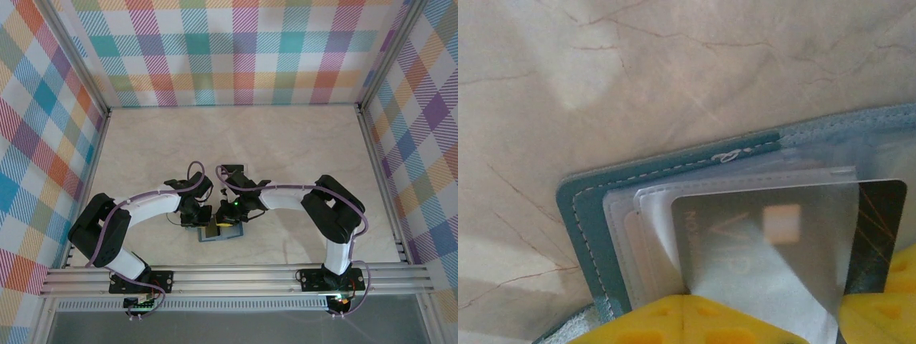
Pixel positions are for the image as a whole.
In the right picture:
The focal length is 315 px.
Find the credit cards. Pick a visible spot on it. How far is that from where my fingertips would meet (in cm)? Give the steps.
Where the fingertips would meet: pixel (683, 312), depth ~ 9.3 cm
Credit cards: pixel (773, 240), depth ~ 8.3 cm
Forward = object depth - fingertip depth = 8.3 - 9.3 = -1.0 cm
Right of the fingertips ~ 2.4 cm
Down from the fingertips ~ -2.3 cm
Straight-line distance = sqrt(forward**2 + right**2 + down**2) = sqrt((-1.0)**2 + 2.4**2 + (-2.3)**2) = 3.5 cm
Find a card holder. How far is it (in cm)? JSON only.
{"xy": [585, 232], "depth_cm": 8.0}
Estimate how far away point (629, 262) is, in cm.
8.4
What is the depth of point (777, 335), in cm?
6.6
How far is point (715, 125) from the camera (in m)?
0.079
